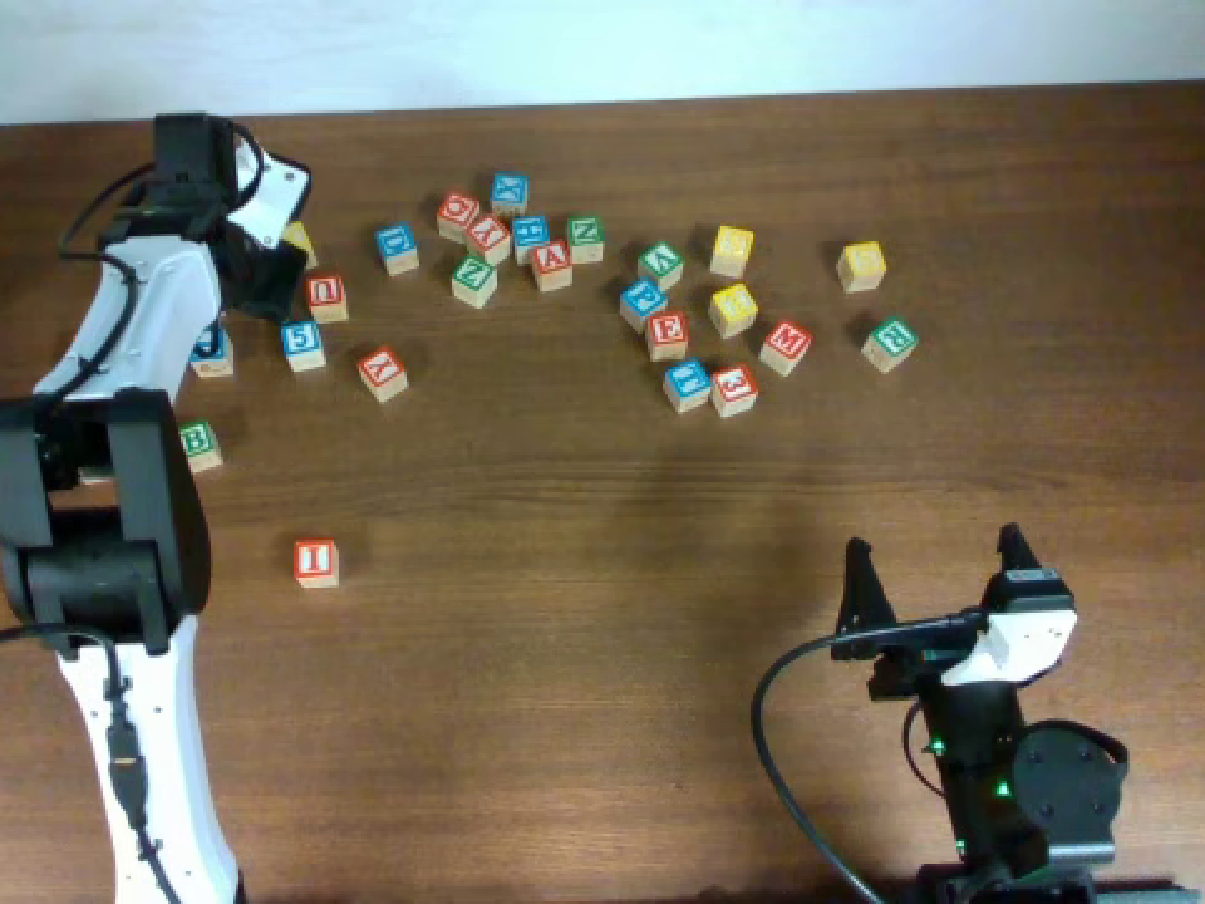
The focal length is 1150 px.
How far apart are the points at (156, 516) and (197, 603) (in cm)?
6.0
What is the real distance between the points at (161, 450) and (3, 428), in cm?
7.9
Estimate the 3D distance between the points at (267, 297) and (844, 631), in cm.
51.6
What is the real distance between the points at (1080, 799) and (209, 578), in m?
0.481
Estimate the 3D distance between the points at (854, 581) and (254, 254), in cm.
50.2
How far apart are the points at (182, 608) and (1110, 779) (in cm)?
49.5
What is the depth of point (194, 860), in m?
0.658
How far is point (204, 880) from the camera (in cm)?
66.5
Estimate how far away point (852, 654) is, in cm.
72.3
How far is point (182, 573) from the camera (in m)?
0.591
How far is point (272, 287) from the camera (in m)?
0.928
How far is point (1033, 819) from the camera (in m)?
0.603
